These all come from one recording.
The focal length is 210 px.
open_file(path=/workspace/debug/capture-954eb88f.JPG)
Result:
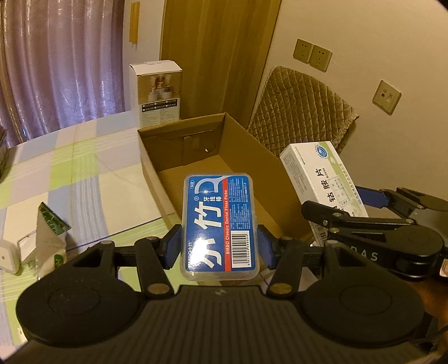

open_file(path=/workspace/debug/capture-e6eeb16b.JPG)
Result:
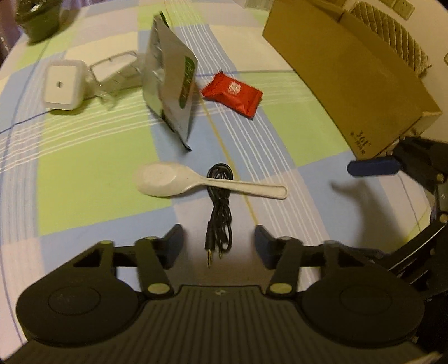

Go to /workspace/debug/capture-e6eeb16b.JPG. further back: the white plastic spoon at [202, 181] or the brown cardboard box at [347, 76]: The brown cardboard box
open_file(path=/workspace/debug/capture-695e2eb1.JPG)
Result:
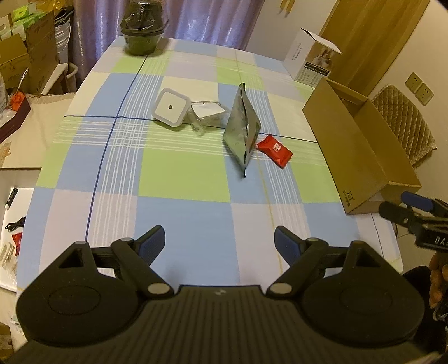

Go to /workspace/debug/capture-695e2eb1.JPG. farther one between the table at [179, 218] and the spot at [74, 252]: The table at [179, 218]
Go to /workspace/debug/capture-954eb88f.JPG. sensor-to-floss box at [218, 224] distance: 14 centimeters
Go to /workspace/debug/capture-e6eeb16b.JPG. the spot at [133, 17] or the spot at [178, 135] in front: The spot at [178, 135]
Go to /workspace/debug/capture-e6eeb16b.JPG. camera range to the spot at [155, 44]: 17 centimeters
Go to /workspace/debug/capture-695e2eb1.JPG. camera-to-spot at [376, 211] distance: 41 centimeters
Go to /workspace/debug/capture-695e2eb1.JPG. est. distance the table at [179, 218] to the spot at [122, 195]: 10 centimeters
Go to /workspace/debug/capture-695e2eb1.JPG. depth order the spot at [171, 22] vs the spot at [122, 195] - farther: The spot at [171, 22]
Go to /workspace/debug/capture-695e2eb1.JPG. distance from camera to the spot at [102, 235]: 25 centimeters
